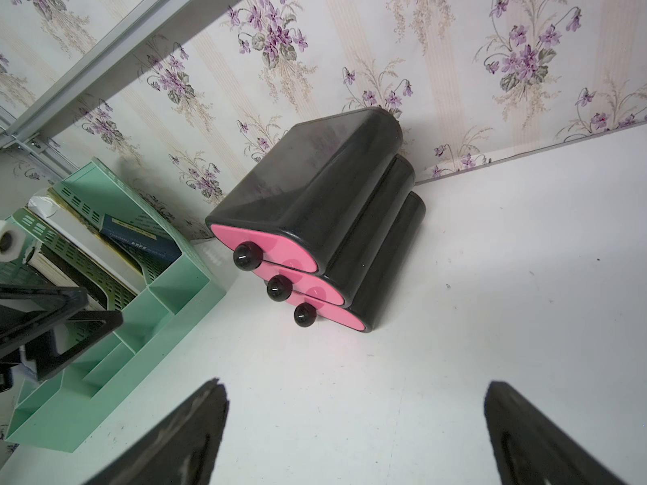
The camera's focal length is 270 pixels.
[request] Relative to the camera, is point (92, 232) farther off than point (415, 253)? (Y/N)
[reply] Y
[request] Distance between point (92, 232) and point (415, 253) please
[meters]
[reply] 0.579
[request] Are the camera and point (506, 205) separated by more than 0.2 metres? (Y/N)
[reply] Y
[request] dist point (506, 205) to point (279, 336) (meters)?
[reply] 0.374
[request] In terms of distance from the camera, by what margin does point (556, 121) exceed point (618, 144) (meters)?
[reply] 0.059
